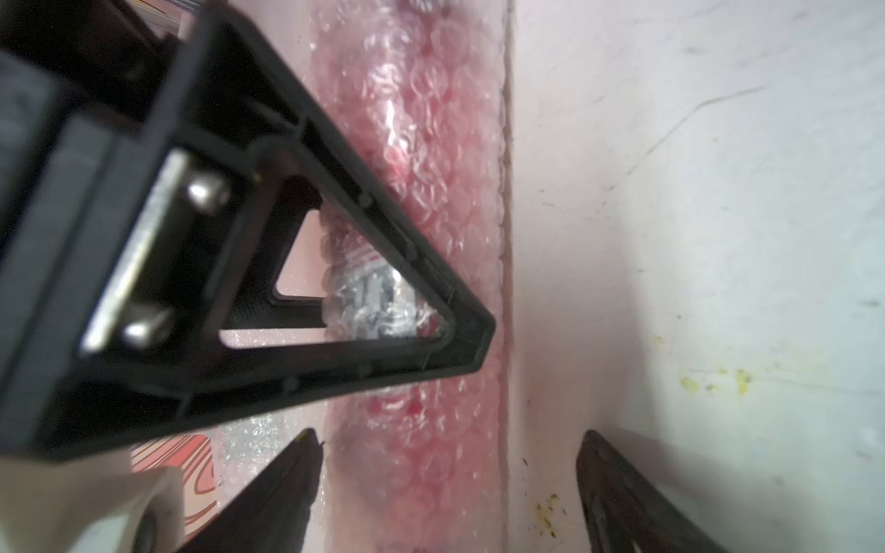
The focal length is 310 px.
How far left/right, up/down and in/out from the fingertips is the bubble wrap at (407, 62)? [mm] 10 mm to the left, 98 mm up and 39 mm forward
